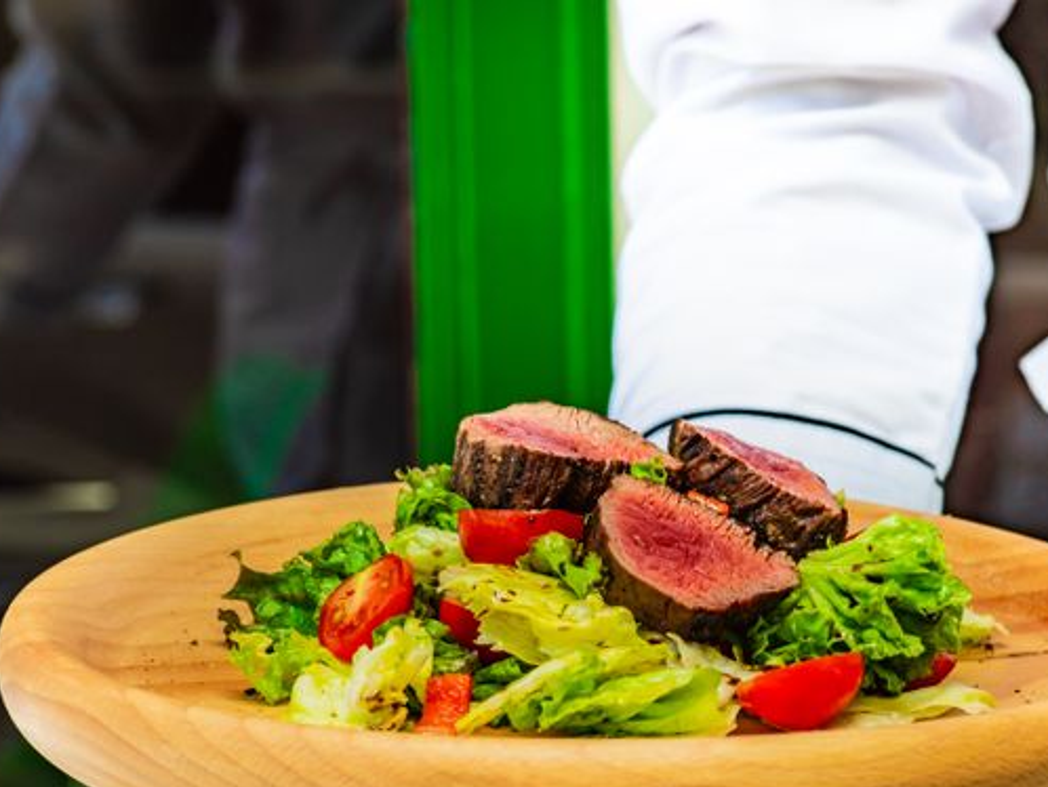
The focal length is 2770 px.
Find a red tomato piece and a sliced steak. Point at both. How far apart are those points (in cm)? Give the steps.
Red tomato piece: pixel (512, 531), depth ~ 77.0 cm
Sliced steak: pixel (543, 457), depth ~ 79.2 cm
Gap in the image plane ~ 2.2 cm
Depth gap = 79.2 - 77.0 = 2.2 cm
Total distance = sqrt(gap in the image plane**2 + depth gap**2) = sqrt(2.2**2 + 2.2**2) = 3.1 cm
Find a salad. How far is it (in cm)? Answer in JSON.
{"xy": [598, 617], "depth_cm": 72.0}
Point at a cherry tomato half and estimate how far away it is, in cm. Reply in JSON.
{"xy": [802, 691], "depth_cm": 69.1}
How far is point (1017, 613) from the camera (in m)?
0.802
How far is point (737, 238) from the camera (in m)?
0.893
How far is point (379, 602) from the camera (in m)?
0.733
